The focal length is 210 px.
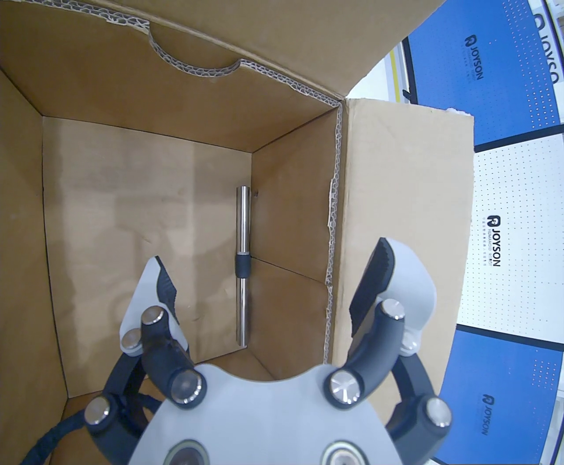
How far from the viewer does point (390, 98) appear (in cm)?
179.3

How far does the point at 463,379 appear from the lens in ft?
5.517

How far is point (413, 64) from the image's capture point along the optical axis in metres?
1.839

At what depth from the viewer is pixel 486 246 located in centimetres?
154.6

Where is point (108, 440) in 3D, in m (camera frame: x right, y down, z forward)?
(-0.049, 0.063, 0.061)

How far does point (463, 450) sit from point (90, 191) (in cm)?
309.9

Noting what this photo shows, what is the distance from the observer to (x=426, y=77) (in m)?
1.774

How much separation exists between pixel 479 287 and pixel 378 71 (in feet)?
6.551

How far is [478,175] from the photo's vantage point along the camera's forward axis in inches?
61.44

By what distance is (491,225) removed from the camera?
1.515 metres

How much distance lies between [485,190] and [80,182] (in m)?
2.354

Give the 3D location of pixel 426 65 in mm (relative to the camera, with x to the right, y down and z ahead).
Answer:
(1471, -1577, 1756)

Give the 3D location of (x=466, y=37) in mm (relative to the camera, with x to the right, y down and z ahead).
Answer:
(1651, -1651, 1464)

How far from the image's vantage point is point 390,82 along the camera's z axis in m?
1.802

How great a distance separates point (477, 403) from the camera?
1575mm

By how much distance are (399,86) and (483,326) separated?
224.8 cm
